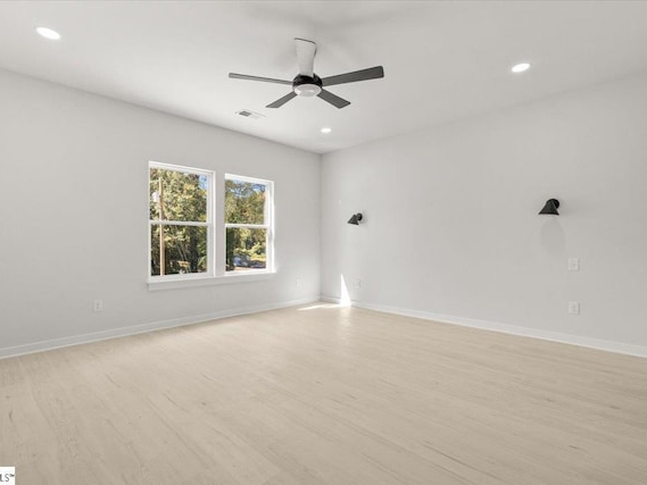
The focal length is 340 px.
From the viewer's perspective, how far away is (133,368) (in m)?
3.04

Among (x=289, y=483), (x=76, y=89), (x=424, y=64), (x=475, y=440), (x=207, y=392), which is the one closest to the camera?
(x=289, y=483)

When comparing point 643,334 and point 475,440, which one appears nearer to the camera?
point 475,440

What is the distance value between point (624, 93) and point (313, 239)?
15.3 ft

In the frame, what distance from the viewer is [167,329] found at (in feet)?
14.4

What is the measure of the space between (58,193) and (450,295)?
496cm

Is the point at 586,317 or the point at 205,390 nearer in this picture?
the point at 205,390

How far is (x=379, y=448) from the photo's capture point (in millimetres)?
1875

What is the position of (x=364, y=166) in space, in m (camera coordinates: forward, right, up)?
(5.82, 0.70, 1.31)

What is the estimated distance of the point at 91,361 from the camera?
3214mm

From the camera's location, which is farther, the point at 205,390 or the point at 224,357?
the point at 224,357

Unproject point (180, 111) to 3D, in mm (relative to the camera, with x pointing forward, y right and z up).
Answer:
(4395, -1872, 1705)

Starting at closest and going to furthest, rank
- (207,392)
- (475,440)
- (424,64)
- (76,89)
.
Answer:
(475,440)
(207,392)
(424,64)
(76,89)

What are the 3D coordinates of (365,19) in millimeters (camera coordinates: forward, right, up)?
(2540, 316, 1678)

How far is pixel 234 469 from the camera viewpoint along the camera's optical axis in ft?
5.57

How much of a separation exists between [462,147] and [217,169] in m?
3.52

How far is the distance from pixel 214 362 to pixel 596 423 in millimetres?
2957

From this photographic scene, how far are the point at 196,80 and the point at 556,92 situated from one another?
13.0 ft

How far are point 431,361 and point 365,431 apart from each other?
1436mm

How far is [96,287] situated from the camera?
3885 millimetres

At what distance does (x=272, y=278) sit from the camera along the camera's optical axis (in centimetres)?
575

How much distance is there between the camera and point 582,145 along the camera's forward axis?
371 centimetres

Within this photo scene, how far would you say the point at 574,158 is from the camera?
3762 millimetres
